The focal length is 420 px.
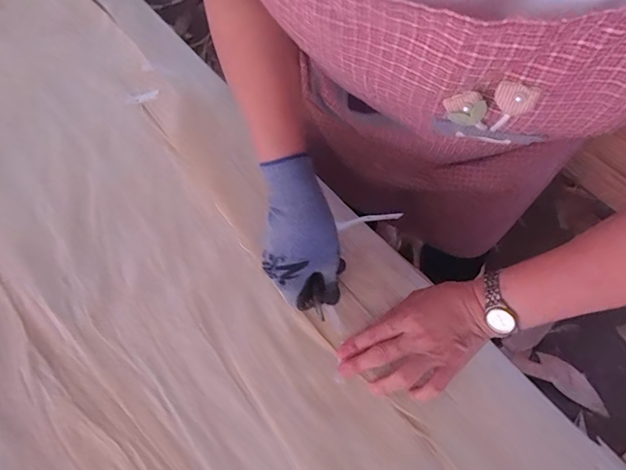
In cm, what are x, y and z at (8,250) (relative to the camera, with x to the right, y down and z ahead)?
(-37.4, 1.9, 51.0)

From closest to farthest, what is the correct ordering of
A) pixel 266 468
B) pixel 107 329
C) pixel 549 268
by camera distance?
pixel 549 268 < pixel 266 468 < pixel 107 329

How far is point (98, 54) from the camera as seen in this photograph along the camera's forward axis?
623 millimetres

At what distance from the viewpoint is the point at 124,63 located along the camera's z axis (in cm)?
60.9

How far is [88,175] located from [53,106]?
0.448 feet

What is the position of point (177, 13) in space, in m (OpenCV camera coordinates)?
(-0.519, -0.850, 1.594)

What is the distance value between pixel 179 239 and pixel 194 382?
0.560ft

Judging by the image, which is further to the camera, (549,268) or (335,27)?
(549,268)

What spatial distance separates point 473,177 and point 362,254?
0.650 ft

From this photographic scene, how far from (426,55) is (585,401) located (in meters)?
1.239

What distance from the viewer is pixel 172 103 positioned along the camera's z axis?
0.573 metres

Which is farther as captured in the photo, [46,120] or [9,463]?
[46,120]

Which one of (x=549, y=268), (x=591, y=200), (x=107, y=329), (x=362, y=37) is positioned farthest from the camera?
(x=591, y=200)

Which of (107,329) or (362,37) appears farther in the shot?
(107,329)

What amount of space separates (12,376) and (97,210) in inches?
8.27

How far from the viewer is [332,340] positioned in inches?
18.21

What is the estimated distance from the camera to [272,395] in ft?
1.473

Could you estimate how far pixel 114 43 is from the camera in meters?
0.631

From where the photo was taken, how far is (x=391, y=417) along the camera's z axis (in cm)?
43.5

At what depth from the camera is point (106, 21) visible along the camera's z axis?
25.51 inches

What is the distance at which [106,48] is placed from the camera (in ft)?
2.064

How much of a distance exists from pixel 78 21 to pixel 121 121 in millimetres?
228

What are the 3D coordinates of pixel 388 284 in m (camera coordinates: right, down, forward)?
(0.092, 0.060, 0.504)
